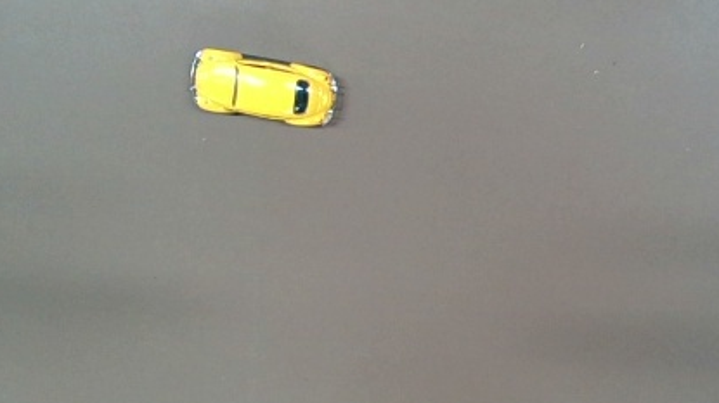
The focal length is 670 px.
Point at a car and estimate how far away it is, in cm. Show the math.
Pixel: (265, 87)
Opposite edges: (192, 77), (337, 99)
Size in the image = √((337 − 192)² + (99 − 77)²) = 147 px
True size ≈ 11.0 cm
Depth = focal length × true size ÷ size in the image = 670 × 11.0 ÷ 147 = 50.1 cm
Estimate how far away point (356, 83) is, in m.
0.531
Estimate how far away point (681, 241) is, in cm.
56.2
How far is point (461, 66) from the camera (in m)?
0.526
